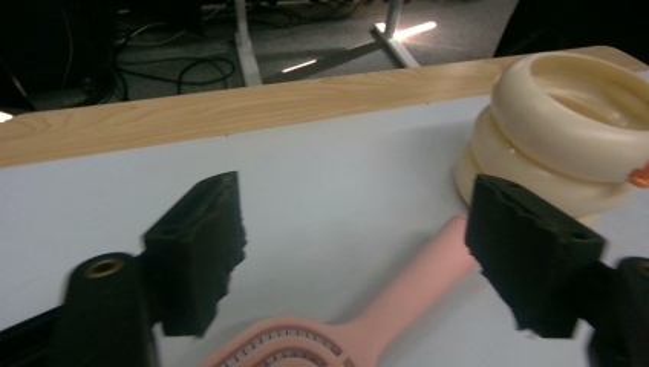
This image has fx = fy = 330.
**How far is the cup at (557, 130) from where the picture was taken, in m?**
Depth: 0.174m.

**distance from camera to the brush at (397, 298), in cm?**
It's about 17.0cm away.

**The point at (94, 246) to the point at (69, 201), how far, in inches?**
1.9in

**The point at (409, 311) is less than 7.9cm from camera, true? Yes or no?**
No

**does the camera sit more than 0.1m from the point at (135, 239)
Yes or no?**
Yes

